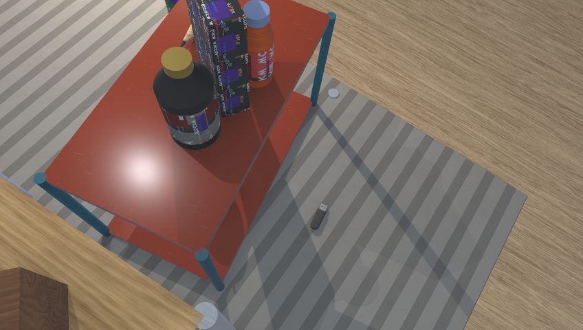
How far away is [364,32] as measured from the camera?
2.15 meters

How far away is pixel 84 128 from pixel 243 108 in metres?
0.20

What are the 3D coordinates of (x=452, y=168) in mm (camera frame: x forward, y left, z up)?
(815, -313, -7)

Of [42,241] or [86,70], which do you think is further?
[86,70]

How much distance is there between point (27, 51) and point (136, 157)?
54.1cm

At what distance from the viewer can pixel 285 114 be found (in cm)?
82.3

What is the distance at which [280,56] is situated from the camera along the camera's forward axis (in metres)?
0.60

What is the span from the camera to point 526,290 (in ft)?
5.42

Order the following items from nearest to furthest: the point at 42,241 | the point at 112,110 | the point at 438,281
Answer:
the point at 42,241
the point at 112,110
the point at 438,281

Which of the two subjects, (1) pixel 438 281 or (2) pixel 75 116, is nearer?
(1) pixel 438 281

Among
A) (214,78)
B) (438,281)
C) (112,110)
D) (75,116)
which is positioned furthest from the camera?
(75,116)

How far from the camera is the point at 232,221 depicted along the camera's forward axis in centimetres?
72.5

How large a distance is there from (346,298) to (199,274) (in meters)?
0.25

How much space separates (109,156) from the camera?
0.51 metres

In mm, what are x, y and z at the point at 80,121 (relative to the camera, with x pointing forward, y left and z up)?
(802, 406, 84)

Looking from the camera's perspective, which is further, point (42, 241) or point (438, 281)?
point (438, 281)

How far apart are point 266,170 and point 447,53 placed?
170.0 centimetres

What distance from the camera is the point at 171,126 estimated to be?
1.590ft

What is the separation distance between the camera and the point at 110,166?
50.9 cm

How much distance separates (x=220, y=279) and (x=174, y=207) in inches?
6.97

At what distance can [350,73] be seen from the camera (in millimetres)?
2035

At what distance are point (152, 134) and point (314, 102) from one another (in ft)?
1.28

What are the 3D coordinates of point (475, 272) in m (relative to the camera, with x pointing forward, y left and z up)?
(0.732, -0.322, -0.189)
